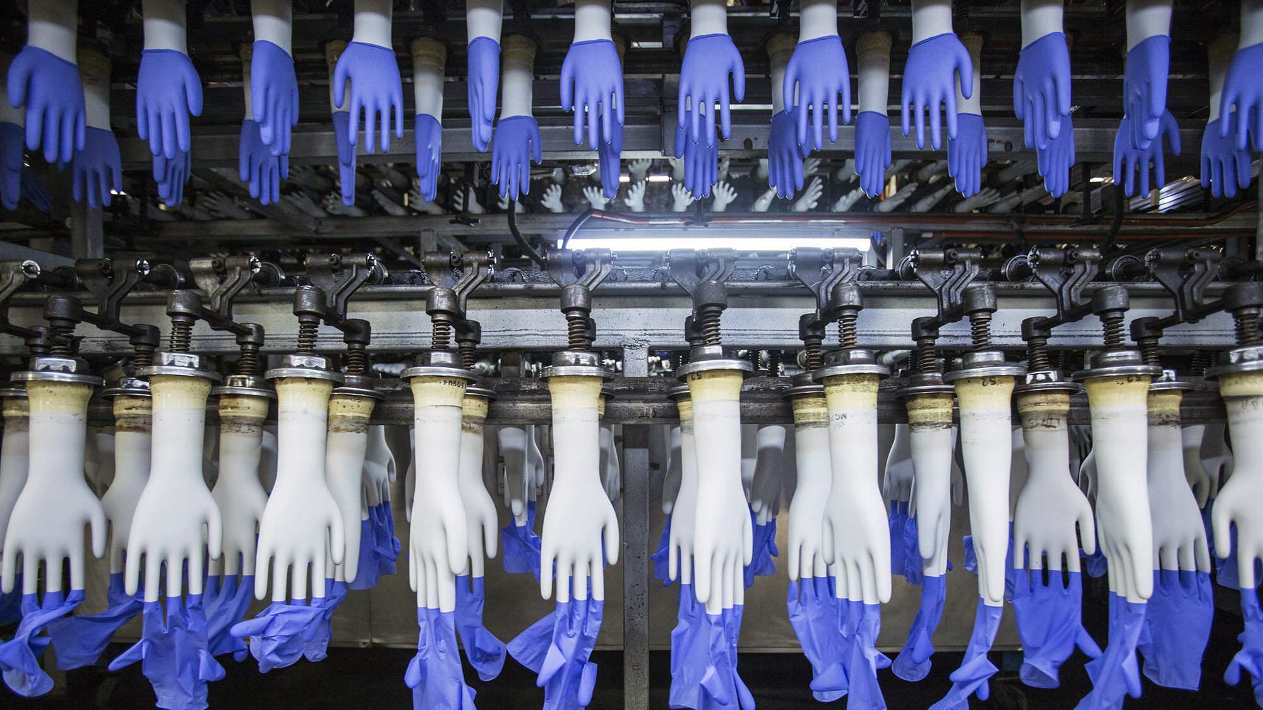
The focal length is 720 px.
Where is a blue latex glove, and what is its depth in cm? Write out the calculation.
Location: (1049, 624)
Opposite edges: (1049, 686), (1051, 570)
Size in the image = √((1051 - 1049)² + (686 - 570)²) = 116 px
Actual size ≈ 15.5 cm
Depth = focal length × actual size / size in the image = 720 × 15.5 / 116 = 96.2 cm
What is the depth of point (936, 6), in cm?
92.7
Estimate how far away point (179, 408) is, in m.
0.974
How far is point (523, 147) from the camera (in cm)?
100.4
